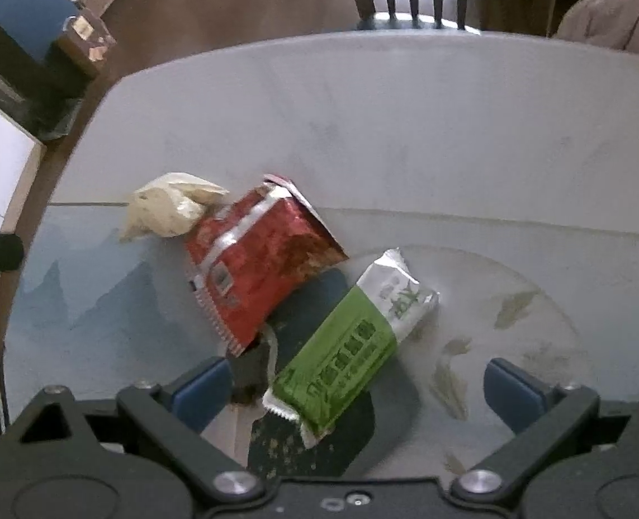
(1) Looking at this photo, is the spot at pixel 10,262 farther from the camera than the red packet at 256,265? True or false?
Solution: false
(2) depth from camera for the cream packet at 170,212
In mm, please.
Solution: about 291 mm
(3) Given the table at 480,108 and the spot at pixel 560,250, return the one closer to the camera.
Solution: the spot at pixel 560,250
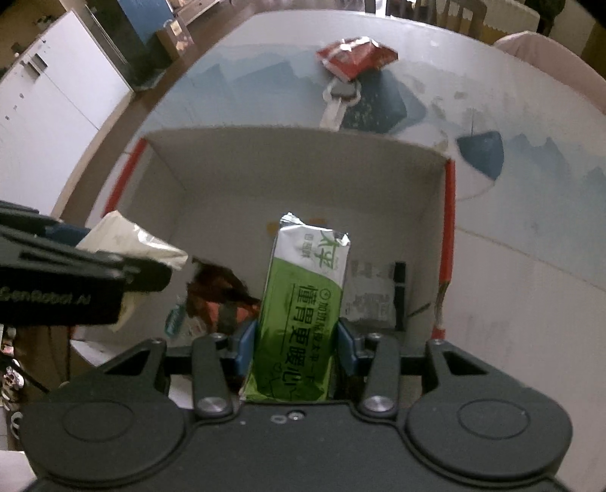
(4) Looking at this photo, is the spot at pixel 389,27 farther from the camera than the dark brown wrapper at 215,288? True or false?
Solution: true
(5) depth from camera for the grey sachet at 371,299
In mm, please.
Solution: about 257 mm
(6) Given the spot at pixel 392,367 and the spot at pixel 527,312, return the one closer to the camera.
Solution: the spot at pixel 392,367
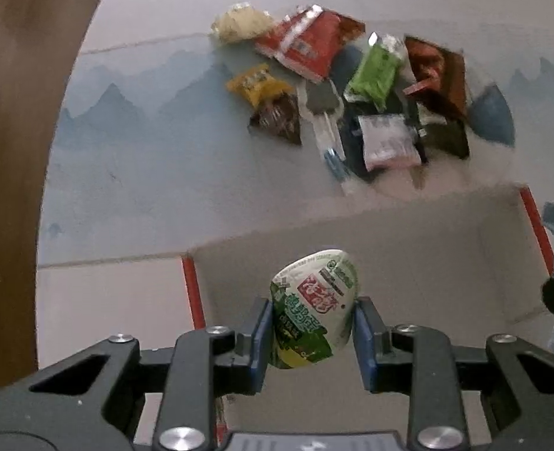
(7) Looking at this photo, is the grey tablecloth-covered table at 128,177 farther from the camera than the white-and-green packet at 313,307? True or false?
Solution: true
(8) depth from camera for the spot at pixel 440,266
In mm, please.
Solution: about 411 mm
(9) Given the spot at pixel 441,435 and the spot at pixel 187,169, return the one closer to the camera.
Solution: the spot at pixel 441,435
